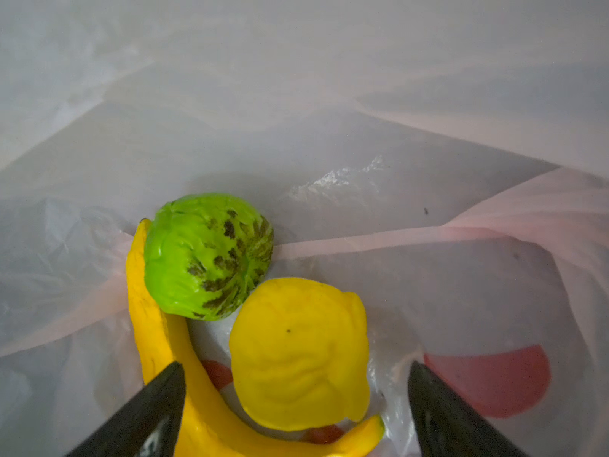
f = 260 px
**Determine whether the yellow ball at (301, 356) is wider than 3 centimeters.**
yes

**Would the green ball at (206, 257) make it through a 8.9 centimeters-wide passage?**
yes

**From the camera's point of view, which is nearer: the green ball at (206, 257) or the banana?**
green ball

